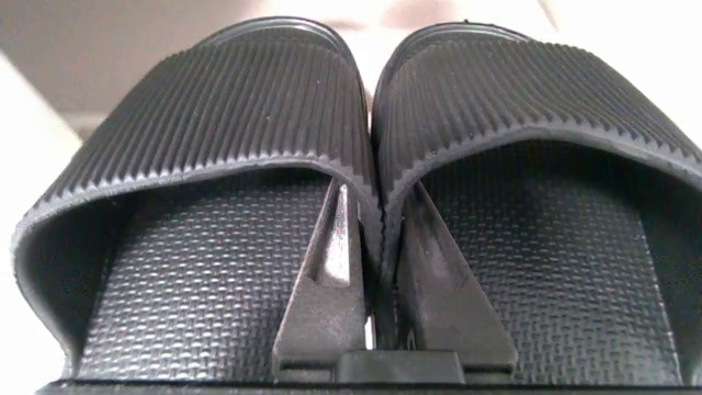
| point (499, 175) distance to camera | 218 mm |
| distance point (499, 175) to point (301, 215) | 124 mm |
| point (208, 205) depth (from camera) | 221 mm |
